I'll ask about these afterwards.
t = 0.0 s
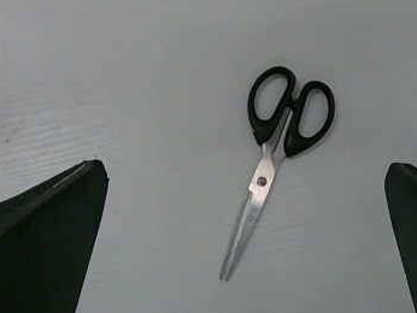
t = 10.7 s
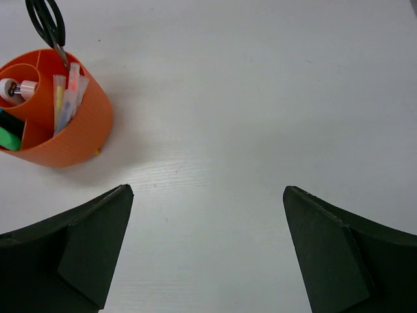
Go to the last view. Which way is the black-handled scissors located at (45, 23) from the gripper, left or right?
Going by the photo, left.
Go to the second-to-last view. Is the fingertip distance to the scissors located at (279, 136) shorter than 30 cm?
Yes
